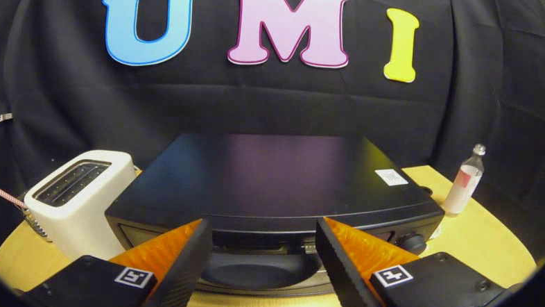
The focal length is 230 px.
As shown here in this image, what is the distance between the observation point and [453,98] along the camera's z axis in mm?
733

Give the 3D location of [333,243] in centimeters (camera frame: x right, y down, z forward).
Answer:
(3.3, 5.7, 11.3)

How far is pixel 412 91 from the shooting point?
0.69 m

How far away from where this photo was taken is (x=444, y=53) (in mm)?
653

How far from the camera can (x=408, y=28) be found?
584mm

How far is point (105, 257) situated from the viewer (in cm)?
22.6

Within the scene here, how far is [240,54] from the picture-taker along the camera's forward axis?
1.804 feet

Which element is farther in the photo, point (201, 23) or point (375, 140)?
point (375, 140)

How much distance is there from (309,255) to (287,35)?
59.9cm

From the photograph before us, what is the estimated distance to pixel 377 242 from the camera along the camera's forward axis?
10.8 cm

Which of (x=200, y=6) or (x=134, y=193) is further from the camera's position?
(x=200, y=6)

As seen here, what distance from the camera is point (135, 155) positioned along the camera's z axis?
2.025ft

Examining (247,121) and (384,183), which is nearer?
(384,183)

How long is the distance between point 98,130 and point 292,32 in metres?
0.68

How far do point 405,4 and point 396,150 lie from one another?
0.64 metres

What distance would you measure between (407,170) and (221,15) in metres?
0.76

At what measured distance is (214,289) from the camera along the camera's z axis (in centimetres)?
24.1

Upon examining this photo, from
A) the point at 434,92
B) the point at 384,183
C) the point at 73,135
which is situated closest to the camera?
the point at 384,183

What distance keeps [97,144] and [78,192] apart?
49.7cm

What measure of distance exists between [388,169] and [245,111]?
453 millimetres

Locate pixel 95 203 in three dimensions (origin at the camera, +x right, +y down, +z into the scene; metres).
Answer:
(-0.216, 0.078, 0.212)

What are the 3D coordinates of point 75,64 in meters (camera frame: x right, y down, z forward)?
(-0.605, -0.291, 0.446)

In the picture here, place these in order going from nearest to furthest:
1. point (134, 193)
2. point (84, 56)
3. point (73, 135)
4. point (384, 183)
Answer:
point (134, 193)
point (384, 183)
point (84, 56)
point (73, 135)
